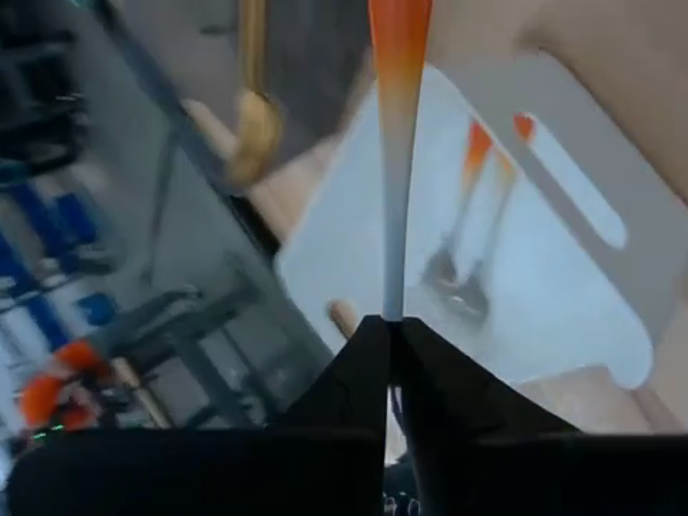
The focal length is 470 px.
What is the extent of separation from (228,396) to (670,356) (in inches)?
115.34

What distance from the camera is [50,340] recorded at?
11.510ft

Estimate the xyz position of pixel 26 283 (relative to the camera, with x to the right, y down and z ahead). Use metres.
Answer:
(-2.390, 0.190, 3.540)

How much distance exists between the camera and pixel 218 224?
2654mm

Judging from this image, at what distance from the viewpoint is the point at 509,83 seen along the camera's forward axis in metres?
0.169

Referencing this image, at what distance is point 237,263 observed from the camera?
269.3 cm

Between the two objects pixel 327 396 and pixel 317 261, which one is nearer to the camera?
pixel 327 396

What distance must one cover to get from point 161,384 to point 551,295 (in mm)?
3113

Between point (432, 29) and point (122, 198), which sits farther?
point (122, 198)

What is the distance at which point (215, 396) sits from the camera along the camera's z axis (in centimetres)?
284.8

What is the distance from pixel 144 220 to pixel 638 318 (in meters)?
3.756

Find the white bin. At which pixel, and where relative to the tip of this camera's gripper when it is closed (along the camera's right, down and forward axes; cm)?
(585, 303), offset (10.5, 0.2, 11.5)

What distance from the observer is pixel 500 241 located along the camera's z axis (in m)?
0.246

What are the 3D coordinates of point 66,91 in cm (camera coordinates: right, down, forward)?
(-205.9, -124.0, 349.5)

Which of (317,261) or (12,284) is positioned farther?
(12,284)

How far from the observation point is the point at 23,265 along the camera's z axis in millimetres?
3545

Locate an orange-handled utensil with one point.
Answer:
(394, 131)

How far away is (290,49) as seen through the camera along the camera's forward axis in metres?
0.305

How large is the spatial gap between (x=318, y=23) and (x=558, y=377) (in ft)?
0.821
